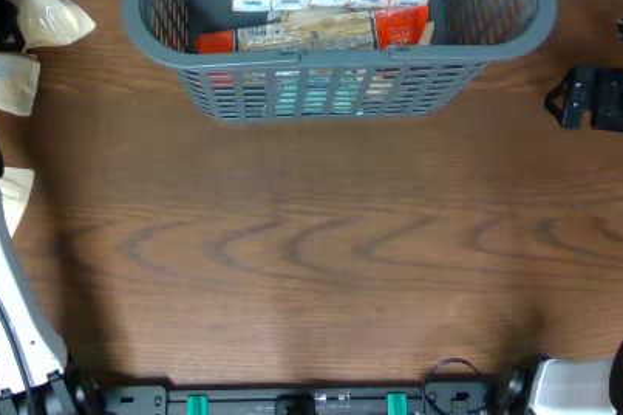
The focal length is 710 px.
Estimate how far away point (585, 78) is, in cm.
74.8
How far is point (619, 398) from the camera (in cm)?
48.4
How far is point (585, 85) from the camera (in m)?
0.748
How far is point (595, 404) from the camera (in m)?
0.562
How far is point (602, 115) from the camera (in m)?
0.729
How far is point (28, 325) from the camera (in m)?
0.666
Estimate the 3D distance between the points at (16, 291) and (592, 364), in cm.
51.8
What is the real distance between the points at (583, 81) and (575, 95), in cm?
1.7
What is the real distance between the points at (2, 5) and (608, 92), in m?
0.714
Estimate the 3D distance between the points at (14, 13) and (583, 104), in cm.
67.9
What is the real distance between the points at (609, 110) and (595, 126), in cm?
2.2
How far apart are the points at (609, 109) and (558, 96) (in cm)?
8.7
